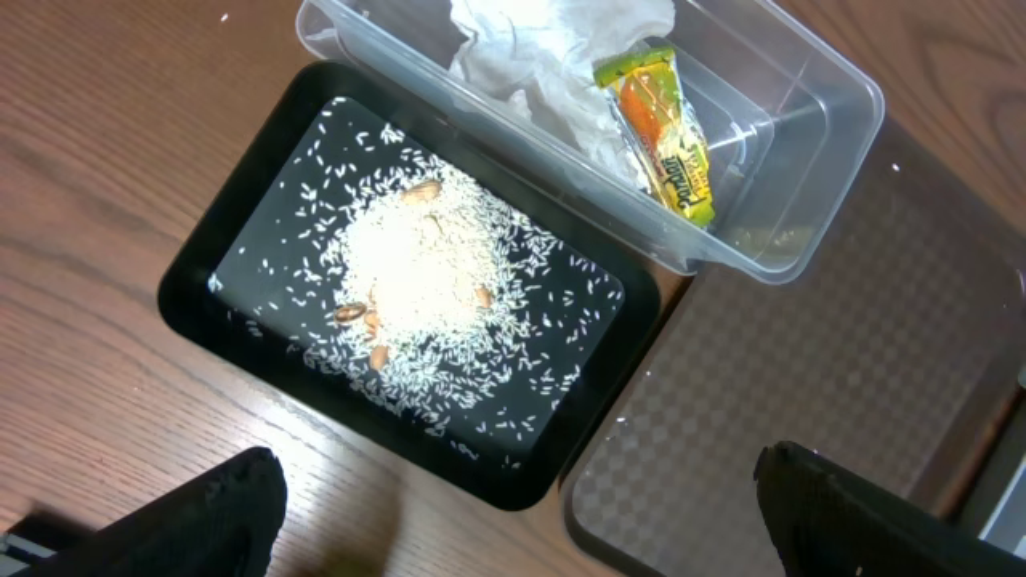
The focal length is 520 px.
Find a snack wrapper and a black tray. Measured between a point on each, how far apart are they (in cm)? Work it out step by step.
Snack wrapper: pixel (638, 80), depth ≈ 32.9 cm
Black tray: pixel (215, 318), depth ≈ 33.5 cm
Difference in the image plane ≈ 31.1 cm
Depth difference = 33.5 − 32.9 = 0.6 cm
Straight-line distance = √(difference in the image plane² + depth difference²) = √(31.1² + 0.6²) = 31.1 cm
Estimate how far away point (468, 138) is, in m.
0.349
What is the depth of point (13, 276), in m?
0.317
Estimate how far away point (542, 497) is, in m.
0.361
